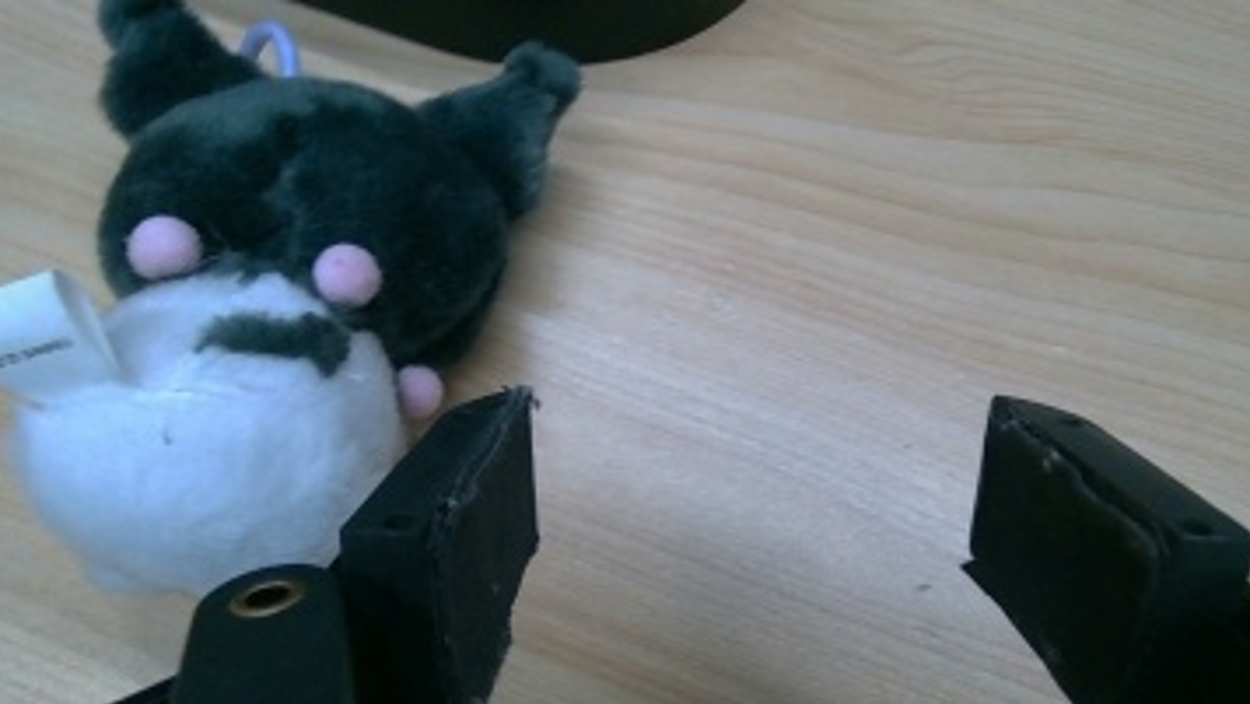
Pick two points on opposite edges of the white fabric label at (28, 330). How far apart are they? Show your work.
Actual size ≈ 1.6 cm
Edges: (12, 281), (51, 398)
Apparent size = √((51 - 12)² + (398 - 281)²) = 123 px
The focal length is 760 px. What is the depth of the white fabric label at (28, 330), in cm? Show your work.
Depth = focal length · actual size / apparent size = 760 · 1.6 / 123 = 9.9 cm
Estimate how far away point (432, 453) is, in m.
0.08
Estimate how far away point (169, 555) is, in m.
0.11
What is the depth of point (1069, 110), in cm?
21.9
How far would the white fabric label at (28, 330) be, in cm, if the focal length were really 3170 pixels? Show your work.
Depth = focal length · actual size / apparent size = 3170 · 1.6 / 123 = 41.2 cm
